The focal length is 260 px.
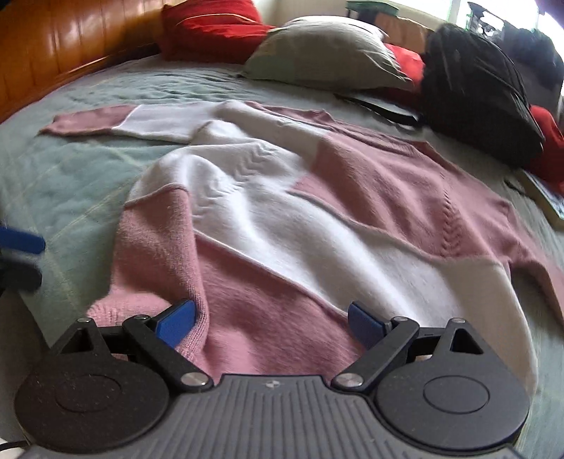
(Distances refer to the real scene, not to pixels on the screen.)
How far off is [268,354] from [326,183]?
0.598 feet

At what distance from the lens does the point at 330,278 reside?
7.33 inches

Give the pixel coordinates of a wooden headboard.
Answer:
(53, 53)

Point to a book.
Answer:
(546, 194)

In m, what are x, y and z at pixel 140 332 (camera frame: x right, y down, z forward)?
(-0.044, 0.029, 0.075)

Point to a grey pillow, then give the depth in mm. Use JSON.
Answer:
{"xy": [324, 57], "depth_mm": 531}

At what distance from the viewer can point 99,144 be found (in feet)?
0.996

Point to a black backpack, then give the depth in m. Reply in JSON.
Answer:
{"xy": [475, 95], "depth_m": 0.357}

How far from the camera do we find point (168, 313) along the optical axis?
0.349 feet

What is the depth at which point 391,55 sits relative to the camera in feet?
1.809

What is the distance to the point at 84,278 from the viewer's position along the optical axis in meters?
0.169

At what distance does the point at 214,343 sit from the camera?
15.1 cm

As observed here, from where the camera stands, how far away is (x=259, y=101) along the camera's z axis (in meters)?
0.462

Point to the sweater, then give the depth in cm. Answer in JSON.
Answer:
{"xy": [282, 219], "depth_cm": 22.4}

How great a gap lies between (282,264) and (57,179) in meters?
0.311

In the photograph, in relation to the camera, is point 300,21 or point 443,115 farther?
point 300,21

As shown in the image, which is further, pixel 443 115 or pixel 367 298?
pixel 443 115

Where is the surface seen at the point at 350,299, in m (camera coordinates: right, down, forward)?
(0.053, 0.039, 0.174)

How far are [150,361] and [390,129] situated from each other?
1.692 feet

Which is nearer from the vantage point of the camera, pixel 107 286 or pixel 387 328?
pixel 387 328

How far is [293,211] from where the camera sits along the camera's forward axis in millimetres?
230
